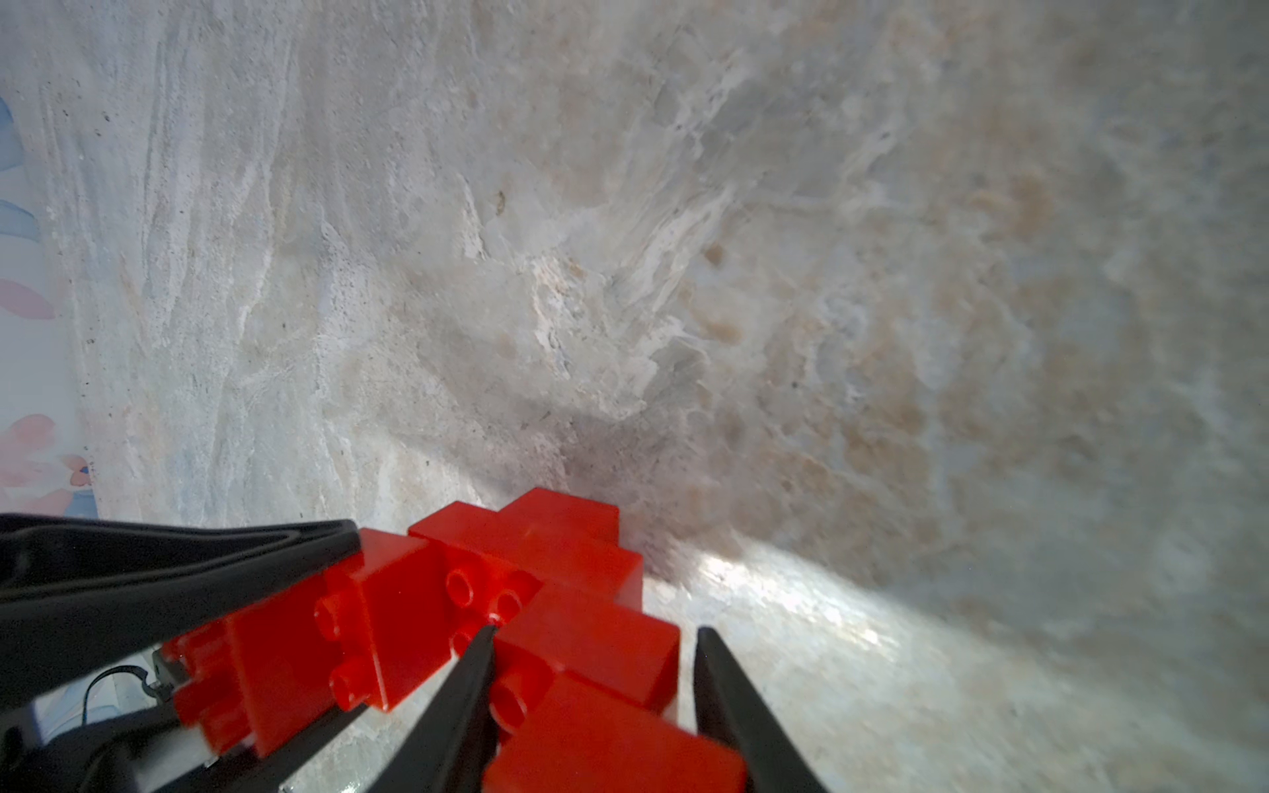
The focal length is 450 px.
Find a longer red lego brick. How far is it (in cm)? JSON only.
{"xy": [579, 634], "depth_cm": 8.3}
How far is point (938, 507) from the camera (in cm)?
9.6
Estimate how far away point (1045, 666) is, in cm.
9.1
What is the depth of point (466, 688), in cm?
7.5
